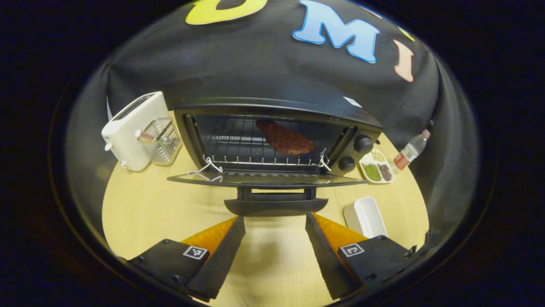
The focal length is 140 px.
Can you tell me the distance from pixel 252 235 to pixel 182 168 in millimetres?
237

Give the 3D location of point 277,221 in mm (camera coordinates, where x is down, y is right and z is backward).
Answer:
(139, 8, -221)

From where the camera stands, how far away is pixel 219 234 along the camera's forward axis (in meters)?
0.09

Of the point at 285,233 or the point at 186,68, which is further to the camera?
the point at 186,68

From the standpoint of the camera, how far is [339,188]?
0.944 ft

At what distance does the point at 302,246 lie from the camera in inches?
7.27

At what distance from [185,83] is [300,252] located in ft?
2.35

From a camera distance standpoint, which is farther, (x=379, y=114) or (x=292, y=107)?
(x=379, y=114)

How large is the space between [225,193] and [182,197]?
9.7cm

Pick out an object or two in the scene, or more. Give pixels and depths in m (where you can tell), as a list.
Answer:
- bench [142,204]
- white divided dish [377,168]: 0.337 m
- white toaster [133,129]
- white rectangular box [365,216]: 0.230 m
- clear bottle [411,150]
- wire rack [236,148]

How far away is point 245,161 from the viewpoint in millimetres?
275

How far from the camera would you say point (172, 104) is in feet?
1.61

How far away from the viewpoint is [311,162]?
277 mm

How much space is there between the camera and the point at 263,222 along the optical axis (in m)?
0.22

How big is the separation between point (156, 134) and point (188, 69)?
0.35 metres

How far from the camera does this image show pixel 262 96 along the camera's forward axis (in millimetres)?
165

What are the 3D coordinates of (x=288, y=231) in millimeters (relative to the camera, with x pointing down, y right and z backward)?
(156, 29, -206)

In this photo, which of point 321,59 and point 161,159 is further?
point 321,59
